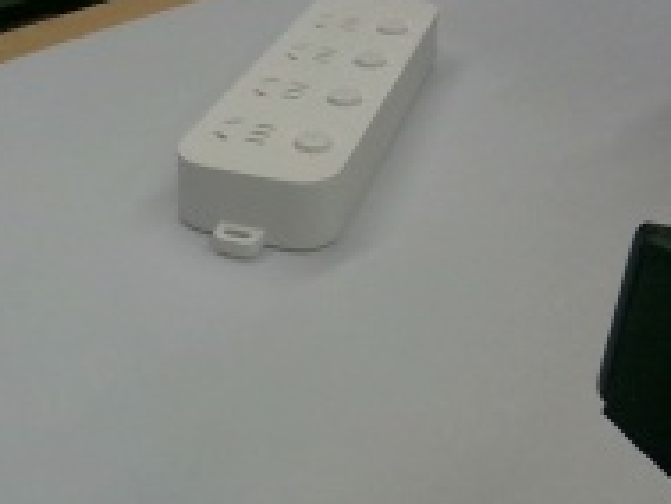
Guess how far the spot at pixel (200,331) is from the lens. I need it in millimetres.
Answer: Around 266mm.
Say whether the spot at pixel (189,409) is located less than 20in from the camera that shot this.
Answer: Yes.
